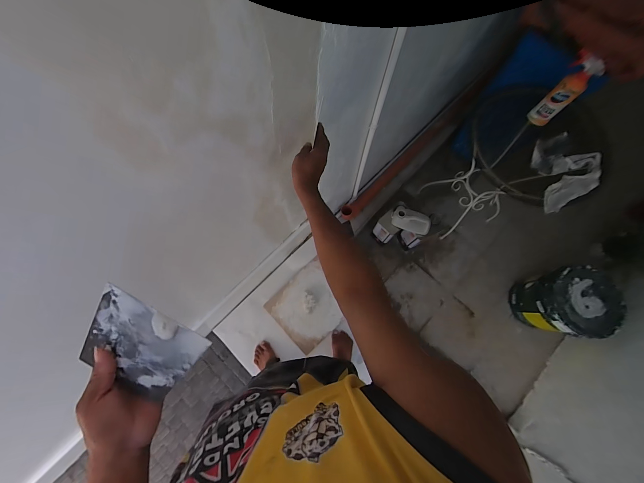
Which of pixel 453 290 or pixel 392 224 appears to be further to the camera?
pixel 453 290

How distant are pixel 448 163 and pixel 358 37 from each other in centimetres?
125.3

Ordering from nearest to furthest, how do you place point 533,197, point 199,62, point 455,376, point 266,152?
point 455,376
point 199,62
point 266,152
point 533,197

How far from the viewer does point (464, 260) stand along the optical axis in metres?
1.506

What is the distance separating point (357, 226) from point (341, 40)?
1061 millimetres

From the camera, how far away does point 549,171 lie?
1002 mm

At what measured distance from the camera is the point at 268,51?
40.6 centimetres

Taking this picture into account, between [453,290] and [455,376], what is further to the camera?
[453,290]

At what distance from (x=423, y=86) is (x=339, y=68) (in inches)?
28.49

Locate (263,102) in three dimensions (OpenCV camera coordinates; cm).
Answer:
(-10.0, -23.7, 47.5)

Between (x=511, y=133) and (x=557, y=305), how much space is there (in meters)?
0.743

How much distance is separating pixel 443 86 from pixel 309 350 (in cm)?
142.1

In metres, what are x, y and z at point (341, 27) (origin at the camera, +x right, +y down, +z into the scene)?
(0.033, -0.365, 0.476)

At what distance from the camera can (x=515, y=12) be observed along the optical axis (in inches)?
43.67

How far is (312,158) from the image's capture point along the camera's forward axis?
22.79 inches

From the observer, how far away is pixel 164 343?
35.3 cm

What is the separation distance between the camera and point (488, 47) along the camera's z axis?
1278 millimetres

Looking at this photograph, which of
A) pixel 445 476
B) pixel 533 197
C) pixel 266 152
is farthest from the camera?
pixel 533 197

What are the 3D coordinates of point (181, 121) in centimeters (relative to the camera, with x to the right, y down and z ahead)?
(-19.3, -16.5, 38.4)

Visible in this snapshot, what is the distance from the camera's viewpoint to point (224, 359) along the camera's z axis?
1331 mm

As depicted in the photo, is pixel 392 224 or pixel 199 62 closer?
pixel 199 62

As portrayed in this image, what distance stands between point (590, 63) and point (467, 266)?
3.065 feet

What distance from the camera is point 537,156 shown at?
101.5 cm
